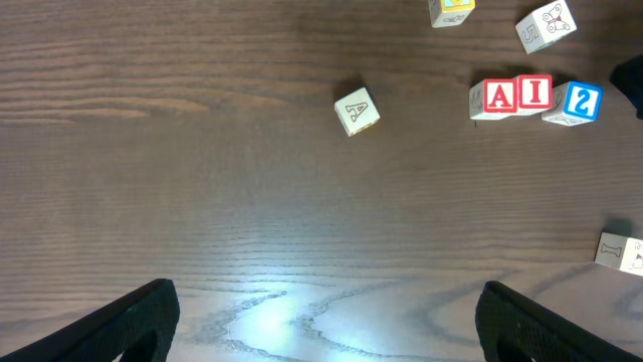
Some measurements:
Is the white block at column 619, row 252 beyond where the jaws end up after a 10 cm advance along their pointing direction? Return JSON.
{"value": true}

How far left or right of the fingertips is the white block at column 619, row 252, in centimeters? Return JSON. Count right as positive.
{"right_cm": 26.2}

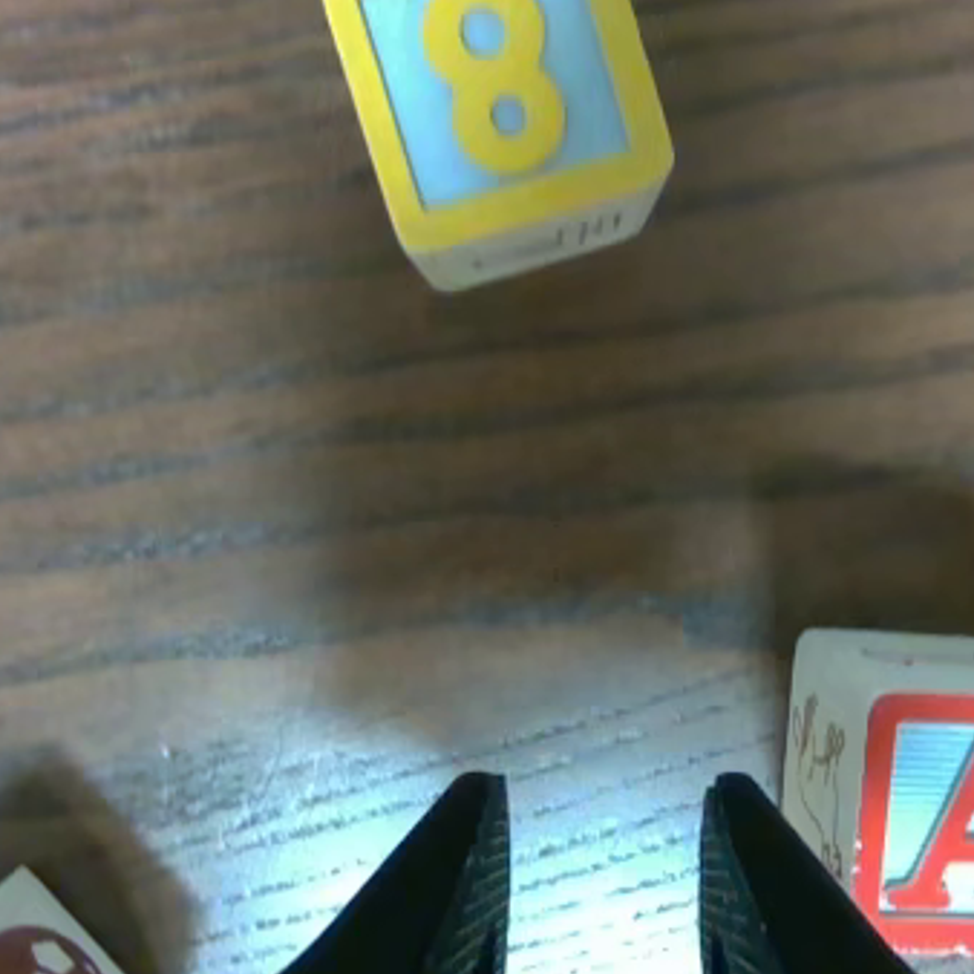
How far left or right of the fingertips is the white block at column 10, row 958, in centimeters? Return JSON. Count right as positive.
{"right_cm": -7.0}

